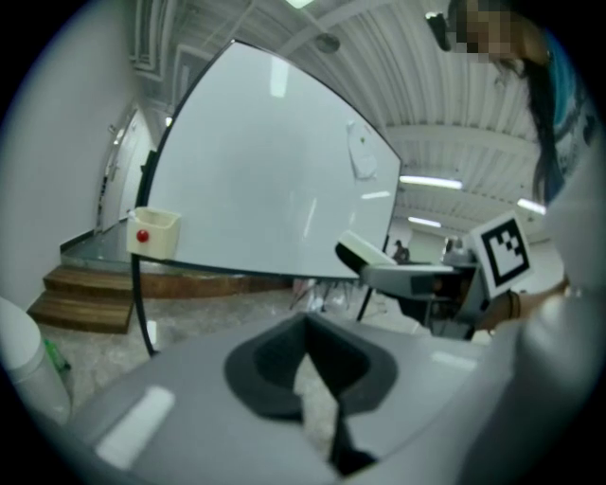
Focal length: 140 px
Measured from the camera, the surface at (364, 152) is 652 mm away.
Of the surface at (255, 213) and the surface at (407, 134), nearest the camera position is the surface at (255, 213).
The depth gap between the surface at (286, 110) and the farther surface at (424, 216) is 3604 mm.
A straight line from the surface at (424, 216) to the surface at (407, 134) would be 3694 mm long.
